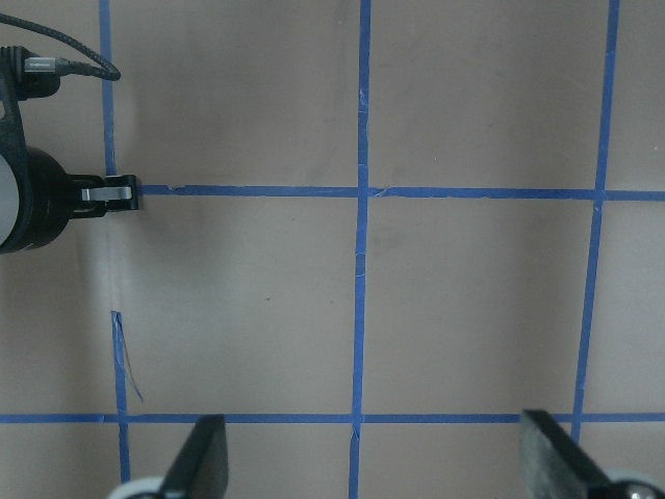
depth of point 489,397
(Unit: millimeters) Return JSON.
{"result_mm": 518}
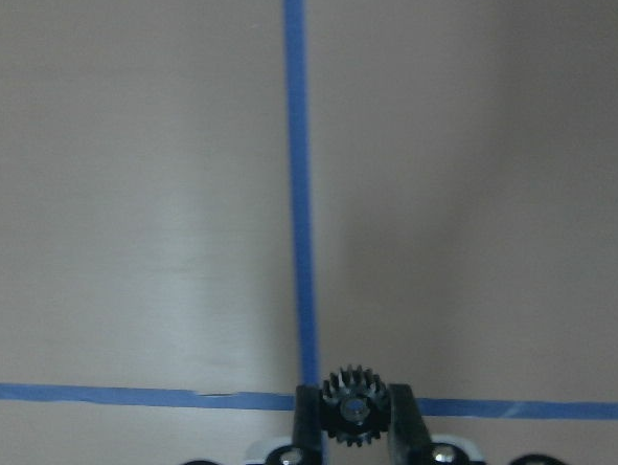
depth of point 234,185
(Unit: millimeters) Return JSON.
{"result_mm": 246}
